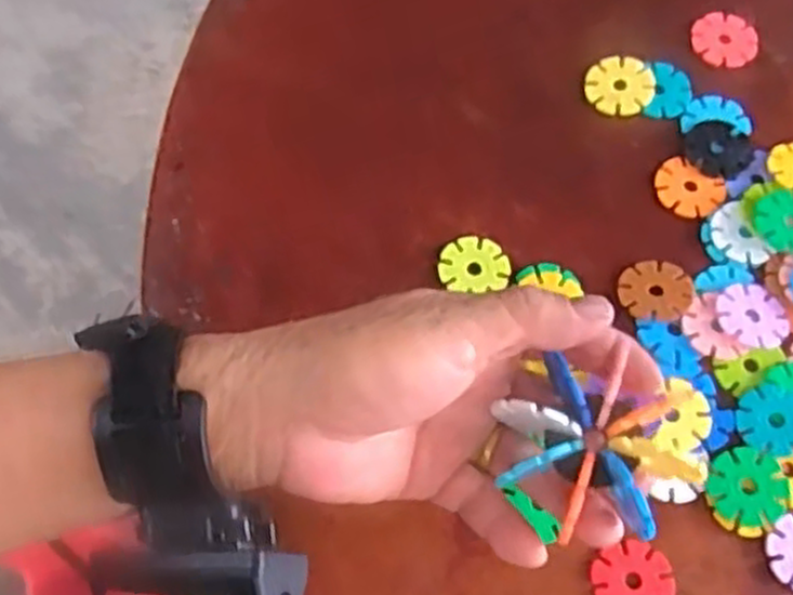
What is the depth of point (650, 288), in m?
0.36
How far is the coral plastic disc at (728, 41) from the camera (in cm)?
41.8
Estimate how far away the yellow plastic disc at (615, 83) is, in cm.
40.7
